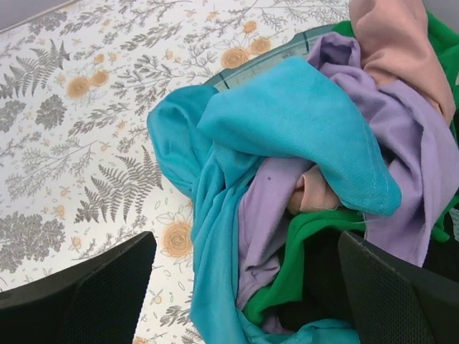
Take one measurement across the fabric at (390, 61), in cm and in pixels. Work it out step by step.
Actual size ≈ 5.4 cm
Edges: (364, 70), (432, 49)
Size in the image = sqrt((432 - 364)^2 + (70 - 49)^2) = 71 px
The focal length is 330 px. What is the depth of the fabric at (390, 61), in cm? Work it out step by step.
Depth = focal length * actual size / size in the image = 330 * 5.4 / 71 = 25.1 cm
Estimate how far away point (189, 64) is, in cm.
47.6
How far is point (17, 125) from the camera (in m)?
0.526
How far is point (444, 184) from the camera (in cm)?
21.4
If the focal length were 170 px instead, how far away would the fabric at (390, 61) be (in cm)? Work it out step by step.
Depth = focal length * actual size / size in the image = 170 * 5.4 / 71 = 12.9 cm
